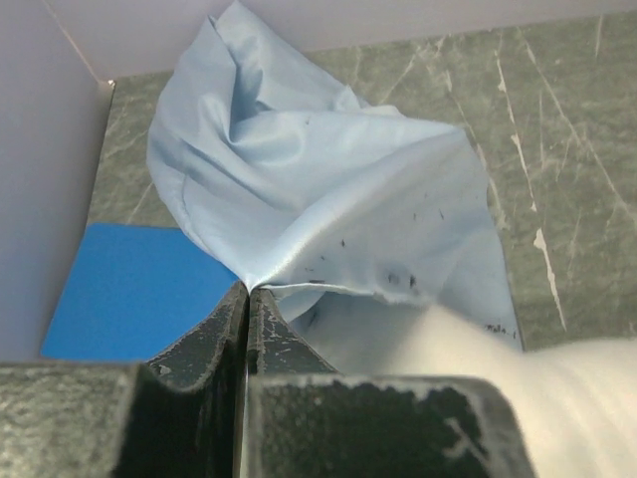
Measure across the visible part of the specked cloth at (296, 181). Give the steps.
True size ≈ 39.9 cm
Opposite edges: (158, 103), (512, 305)
Size in pixels = √((512 − 158)² + (305 − 103)²) = 408 px
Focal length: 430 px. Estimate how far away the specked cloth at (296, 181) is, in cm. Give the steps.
Distance = focal length × true size / size in pixels = 430 × 39.9 / 408 = 42.1 cm
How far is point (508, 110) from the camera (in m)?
0.481
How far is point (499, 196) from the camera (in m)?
0.444
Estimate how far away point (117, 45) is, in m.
0.574
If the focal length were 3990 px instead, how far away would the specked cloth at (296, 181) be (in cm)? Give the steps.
Distance = focal length × true size / size in pixels = 3990 × 39.9 / 408 = 390.2 cm
